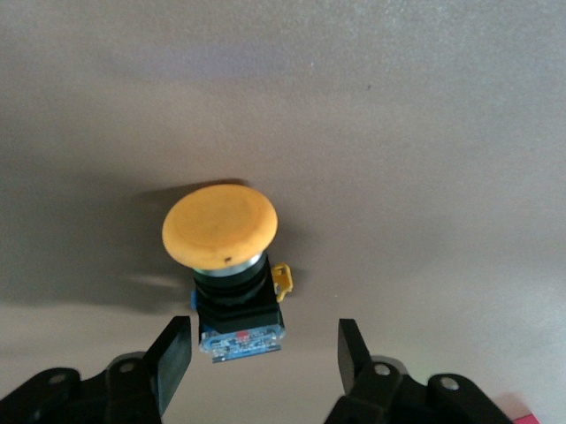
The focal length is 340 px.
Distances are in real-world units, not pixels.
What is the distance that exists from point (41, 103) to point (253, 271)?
0.273ft

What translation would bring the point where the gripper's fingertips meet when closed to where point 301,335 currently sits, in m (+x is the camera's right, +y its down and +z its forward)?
(0.019, 0.007, 0.034)

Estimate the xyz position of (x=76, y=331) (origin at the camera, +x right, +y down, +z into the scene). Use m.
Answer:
(-0.098, 0.054, 0.159)

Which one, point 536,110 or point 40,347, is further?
point 40,347

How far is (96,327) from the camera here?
0.16 metres

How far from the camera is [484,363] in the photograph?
281 millimetres

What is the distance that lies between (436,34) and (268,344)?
0.13 metres

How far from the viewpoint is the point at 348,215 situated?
0.486ft

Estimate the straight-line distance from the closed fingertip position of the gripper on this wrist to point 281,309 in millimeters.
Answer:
22

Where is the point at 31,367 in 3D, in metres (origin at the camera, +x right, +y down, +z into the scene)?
(-0.126, 0.076, 0.169)

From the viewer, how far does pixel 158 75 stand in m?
0.10

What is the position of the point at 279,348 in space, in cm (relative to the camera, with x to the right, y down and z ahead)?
(-0.3, 5.8, 14.8)

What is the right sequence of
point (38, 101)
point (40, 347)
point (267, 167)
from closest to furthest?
point (38, 101), point (267, 167), point (40, 347)

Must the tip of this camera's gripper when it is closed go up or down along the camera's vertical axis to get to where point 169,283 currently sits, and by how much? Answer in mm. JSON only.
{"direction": "up", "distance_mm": 32}

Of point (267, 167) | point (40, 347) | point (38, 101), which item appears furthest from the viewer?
point (40, 347)

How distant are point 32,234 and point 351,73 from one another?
0.12 meters

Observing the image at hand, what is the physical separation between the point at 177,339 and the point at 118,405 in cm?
5.3

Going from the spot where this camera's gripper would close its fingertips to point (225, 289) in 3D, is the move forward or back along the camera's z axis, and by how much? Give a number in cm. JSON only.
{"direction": "back", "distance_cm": 4.1}

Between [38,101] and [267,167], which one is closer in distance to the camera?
[38,101]

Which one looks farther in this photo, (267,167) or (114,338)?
(114,338)

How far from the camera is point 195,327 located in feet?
0.57

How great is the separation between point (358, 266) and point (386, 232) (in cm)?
2.3

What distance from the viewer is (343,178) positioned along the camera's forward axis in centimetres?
13.6

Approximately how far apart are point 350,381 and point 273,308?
3.9 centimetres

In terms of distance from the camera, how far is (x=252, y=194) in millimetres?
120

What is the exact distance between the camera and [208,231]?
4.32 inches

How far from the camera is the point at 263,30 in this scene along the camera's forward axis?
0.319 feet
